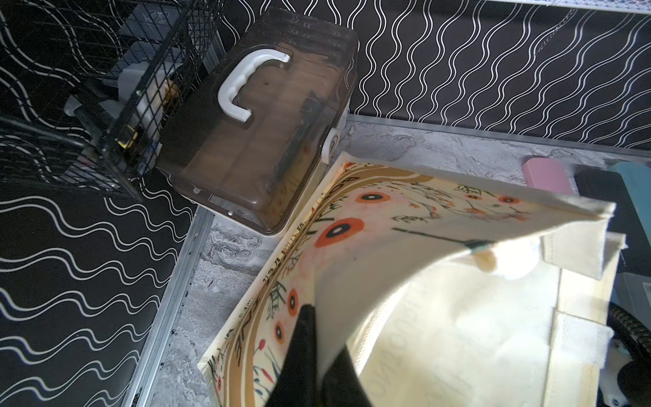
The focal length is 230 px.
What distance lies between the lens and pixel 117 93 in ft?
0.708

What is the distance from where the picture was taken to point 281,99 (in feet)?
1.031

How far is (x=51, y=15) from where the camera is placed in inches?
9.08

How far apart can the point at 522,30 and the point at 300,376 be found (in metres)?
0.560

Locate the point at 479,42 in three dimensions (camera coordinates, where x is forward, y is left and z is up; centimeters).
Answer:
(40.8, -28.6, 25.1)

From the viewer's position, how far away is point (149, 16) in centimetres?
27.9

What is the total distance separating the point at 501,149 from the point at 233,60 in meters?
0.587

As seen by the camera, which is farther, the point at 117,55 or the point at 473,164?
the point at 473,164

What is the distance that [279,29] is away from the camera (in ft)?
1.228

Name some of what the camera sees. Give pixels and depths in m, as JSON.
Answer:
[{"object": "brown-lidded box", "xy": [260, 123], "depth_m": 0.298}]

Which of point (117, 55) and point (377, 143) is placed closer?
point (117, 55)

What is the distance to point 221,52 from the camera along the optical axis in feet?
1.592

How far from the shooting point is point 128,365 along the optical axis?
14.96 inches

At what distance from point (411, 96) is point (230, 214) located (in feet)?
1.496

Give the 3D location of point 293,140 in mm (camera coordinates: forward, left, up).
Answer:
(292, 35, 63)

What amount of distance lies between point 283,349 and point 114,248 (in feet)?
1.176

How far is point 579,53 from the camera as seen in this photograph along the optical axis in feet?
1.310

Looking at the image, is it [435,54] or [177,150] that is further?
[435,54]
